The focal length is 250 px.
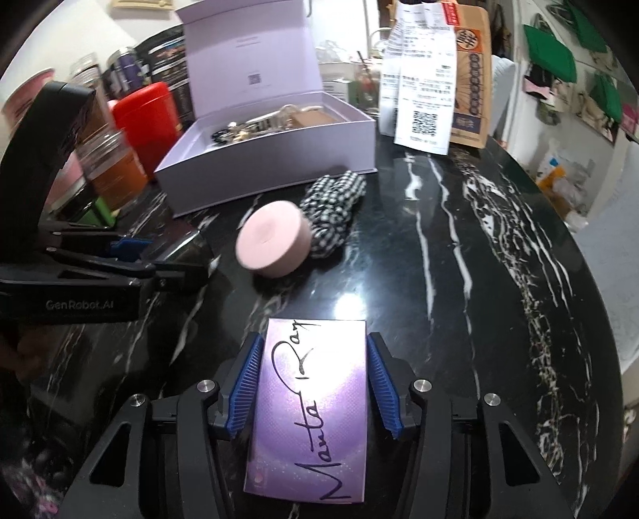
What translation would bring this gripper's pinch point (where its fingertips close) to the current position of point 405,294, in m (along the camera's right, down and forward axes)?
(0.056, -0.023, 0.017)

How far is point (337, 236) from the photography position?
162 millimetres

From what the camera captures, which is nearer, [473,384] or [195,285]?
[473,384]

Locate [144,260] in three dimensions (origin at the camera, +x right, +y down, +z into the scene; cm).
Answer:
(-9.6, -0.7, 11.5)

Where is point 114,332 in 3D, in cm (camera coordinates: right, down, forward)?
(-16.4, 4.9, 14.7)

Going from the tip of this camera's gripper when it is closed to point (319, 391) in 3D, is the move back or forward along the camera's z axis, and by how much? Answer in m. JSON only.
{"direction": "back", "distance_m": 0.031}

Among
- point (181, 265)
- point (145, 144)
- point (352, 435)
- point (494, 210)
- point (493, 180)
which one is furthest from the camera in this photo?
point (145, 144)

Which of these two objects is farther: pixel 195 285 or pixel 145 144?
pixel 145 144

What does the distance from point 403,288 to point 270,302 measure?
85mm

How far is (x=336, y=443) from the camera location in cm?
8.3

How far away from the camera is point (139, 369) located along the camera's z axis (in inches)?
5.02

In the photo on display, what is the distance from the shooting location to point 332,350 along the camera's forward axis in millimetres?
110

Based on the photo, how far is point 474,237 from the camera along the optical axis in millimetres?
172

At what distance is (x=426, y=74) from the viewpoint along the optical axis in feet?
0.724

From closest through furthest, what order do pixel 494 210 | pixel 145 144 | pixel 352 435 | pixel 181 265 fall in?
pixel 352 435, pixel 181 265, pixel 494 210, pixel 145 144

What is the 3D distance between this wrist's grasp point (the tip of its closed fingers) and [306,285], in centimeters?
4.2

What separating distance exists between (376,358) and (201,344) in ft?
0.346

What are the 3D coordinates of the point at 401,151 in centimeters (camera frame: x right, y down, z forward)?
(11.3, -15.6, 27.7)

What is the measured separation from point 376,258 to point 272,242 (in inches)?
2.84

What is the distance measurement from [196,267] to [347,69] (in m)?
0.443

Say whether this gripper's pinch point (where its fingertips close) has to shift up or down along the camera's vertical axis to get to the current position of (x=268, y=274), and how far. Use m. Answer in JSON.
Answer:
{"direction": "up", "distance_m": 0.036}

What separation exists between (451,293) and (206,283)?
0.167 m

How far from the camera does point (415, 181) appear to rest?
22.8cm

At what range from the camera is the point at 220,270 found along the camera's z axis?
176 mm

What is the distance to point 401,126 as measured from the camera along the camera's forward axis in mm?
262

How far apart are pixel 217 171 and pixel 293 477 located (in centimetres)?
24.0

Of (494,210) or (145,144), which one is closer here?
(494,210)
